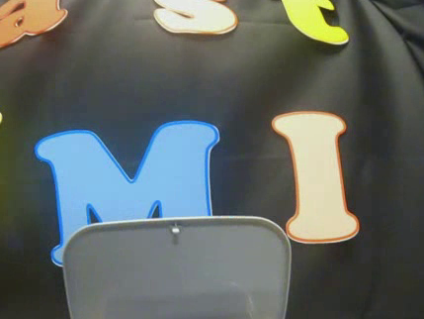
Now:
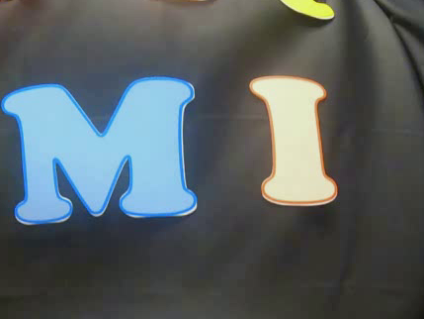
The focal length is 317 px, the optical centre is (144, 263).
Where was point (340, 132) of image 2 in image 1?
[360, 165]
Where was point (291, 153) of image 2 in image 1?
[314, 191]
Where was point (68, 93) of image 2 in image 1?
[98, 139]
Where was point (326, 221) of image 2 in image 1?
[349, 255]
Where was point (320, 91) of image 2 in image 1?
[340, 124]
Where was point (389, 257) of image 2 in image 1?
[411, 284]
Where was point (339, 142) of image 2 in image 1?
[360, 175]
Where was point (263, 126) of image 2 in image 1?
[286, 165]
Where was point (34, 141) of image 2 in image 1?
[67, 187]
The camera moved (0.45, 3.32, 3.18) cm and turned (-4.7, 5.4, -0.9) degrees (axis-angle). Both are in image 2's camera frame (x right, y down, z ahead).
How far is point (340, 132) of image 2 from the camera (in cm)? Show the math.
In image 1: (360, 165)
Lens distortion: too large to triangulate
Depth: about 47.7 cm
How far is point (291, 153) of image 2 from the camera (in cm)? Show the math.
In image 1: (314, 191)
Lens distortion: too large to triangulate
Depth: about 49.4 cm
